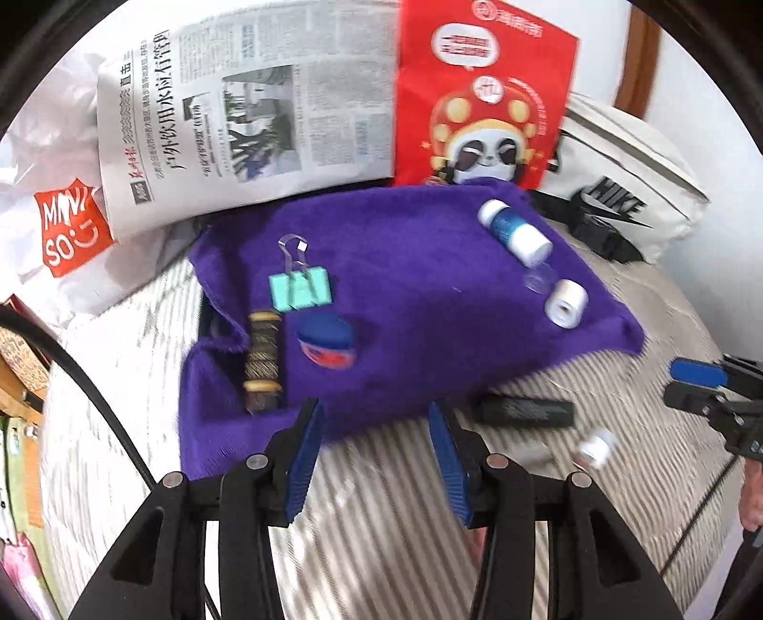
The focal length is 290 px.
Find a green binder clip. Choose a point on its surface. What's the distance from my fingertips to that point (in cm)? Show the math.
Where the fingertips would meet: at (375, 407), depth ≈ 13.1 cm
Green binder clip: at (305, 287), depth ≈ 21.2 cm
Ahead = object depth − fingertip depth = 21.2 − 13.1 = 8.1 cm
Right of the fingertips ≈ -5.2 cm
Down from the fingertips ≈ -6.7 cm
Distance = √(ahead² + right² + down²) = √(8.1² + (-5.2)² + (-6.7)²) = 11.7 cm
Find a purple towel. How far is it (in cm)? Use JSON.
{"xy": [438, 304], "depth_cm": 22.5}
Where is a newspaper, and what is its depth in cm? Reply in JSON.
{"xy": [266, 102], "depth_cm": 17.6}
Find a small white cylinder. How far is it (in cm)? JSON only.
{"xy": [565, 306], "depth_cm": 20.4}
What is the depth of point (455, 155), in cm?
26.6
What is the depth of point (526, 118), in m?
0.240
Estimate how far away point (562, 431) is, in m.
0.169
